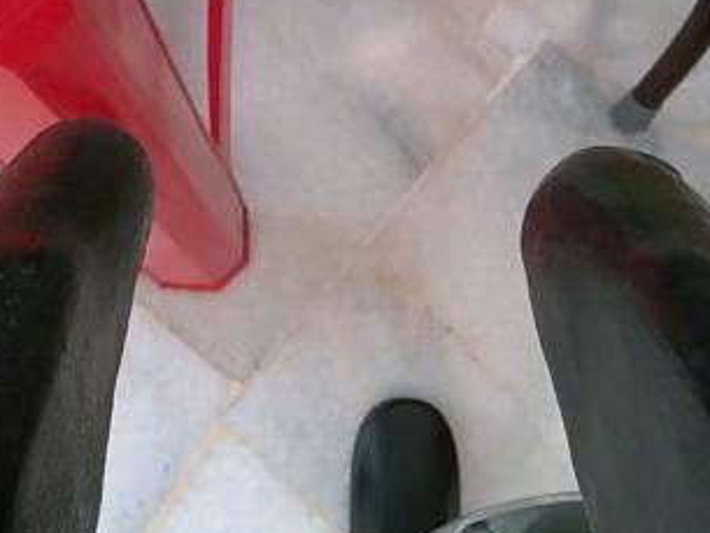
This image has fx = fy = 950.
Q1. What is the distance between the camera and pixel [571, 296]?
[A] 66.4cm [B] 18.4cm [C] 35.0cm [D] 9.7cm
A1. D

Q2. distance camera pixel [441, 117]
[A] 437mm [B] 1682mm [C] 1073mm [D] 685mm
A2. D

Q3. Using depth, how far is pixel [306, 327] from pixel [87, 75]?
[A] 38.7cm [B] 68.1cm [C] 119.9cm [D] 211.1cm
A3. A

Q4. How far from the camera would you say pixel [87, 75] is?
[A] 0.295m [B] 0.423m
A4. A

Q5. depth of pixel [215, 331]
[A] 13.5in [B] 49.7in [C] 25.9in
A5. C

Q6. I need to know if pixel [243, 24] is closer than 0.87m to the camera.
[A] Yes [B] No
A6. A

